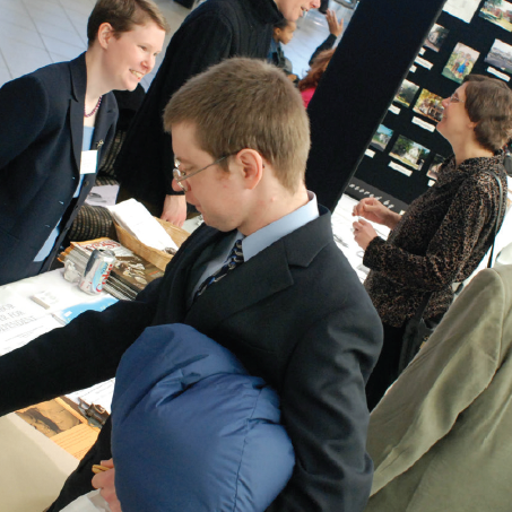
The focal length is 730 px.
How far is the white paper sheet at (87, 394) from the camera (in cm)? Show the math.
Opposite edges: (64, 396), (112, 396)
Actual span ≈ 11.4 cm
Apparent span = 112 − 64 = 48 px
Depth = focal length × actual span ÷ apparent span = 730 × 11.4 ÷ 48 = 173.4 cm
